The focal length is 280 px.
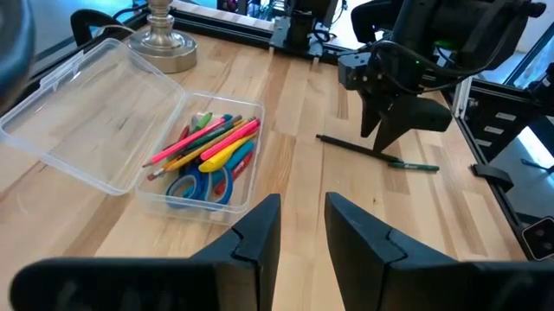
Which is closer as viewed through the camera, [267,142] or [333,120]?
[267,142]

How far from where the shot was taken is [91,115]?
1.358 ft

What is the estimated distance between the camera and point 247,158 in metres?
0.39

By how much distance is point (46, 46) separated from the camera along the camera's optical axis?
81.29 inches

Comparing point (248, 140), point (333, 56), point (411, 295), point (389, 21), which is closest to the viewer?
point (411, 295)

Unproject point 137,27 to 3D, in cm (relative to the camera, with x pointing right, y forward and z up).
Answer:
(-31.9, 62.6, 29.6)

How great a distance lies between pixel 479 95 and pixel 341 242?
0.77 metres

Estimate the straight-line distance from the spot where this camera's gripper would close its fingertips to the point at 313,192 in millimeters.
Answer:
273

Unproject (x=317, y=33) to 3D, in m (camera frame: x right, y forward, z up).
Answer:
(0.093, 0.678, 0.304)

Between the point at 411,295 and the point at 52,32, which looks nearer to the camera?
the point at 411,295

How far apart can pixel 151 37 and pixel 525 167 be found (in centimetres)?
257.0

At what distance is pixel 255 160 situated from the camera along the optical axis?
0.40 m

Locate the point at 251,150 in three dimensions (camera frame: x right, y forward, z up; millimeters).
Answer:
(-39, 403, 11)

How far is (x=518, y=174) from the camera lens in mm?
1963

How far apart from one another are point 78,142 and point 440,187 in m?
0.52

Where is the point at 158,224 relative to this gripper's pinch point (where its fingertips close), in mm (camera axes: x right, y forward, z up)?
(-143, 199, -54)

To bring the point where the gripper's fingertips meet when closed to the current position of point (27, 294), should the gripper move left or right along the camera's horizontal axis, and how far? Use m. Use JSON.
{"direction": "left", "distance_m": 0.042}

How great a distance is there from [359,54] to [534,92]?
0.62 metres

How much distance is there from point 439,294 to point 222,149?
0.33 metres

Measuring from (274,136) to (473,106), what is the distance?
55.3 centimetres

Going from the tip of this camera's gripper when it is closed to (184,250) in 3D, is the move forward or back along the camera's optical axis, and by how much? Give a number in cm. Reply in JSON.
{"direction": "forward", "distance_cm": 18.3}

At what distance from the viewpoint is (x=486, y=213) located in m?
0.41

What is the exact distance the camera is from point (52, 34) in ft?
7.24

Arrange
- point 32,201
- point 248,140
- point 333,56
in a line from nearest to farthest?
point 32,201, point 248,140, point 333,56

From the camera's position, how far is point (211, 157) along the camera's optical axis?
1.109 feet

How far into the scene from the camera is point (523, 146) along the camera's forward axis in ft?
7.32

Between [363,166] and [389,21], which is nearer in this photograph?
[363,166]
